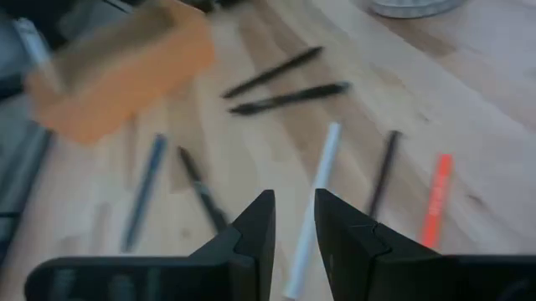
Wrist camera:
After spinning the image a full circle, would the orange pencil at (441, 176) lie right or left of centre?
1: right
2: left
-> 1
Should a person facing the camera turn right to look at the orange pencil at (441, 176)?
1: yes
2: no
-> 2
Scanning the photo bottom row first and moving up, which gets encountered earlier, the white pencil at (302, 254) or the orange pencil at (441, 176)?
1: the orange pencil
2: the white pencil
-> 2
Looking from the bottom of the picture upward, is the orange pencil at (441, 176) seen earlier than the white pencil at (302, 254)?
1: no
2: yes
-> 1
